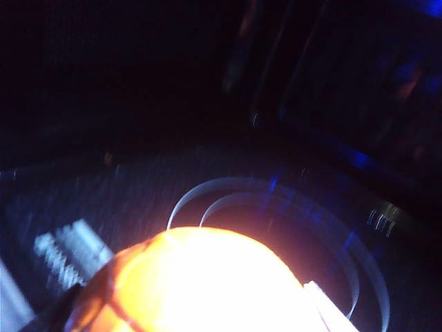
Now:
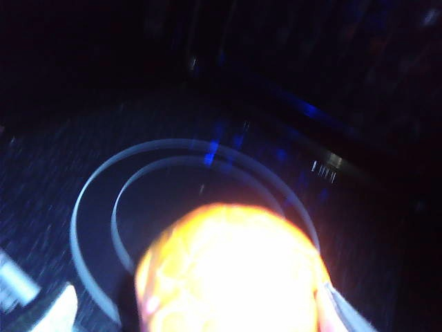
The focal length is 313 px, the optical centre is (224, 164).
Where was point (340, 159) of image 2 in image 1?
[395, 209]
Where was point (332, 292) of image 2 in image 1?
on the gripper
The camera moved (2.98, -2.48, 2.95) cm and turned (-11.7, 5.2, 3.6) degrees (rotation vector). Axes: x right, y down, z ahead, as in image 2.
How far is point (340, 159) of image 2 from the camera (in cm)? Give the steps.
Match in image 1: (395, 209)
Lens distortion: small
Corrected for the turn = (395, 209) rotated by (11.7, -5.2, -3.6) degrees = (359, 135)
Shift in y = 135 - 159 = -24 px
Pixels from centre = 135 - 164 = -29 px
Depth = (focal length * move down - pixels from centre * move ahead) / shift = (313 * (-2.48) - (-29) * 2.95) / (-24) = (-776.24 - (-85.55)) / (-24) = -690.69 / (-24) = 28.8 cm
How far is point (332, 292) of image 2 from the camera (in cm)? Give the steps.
Match in image 1: it moves with the camera, so can't triangulate
Depth ~ 8.8 cm
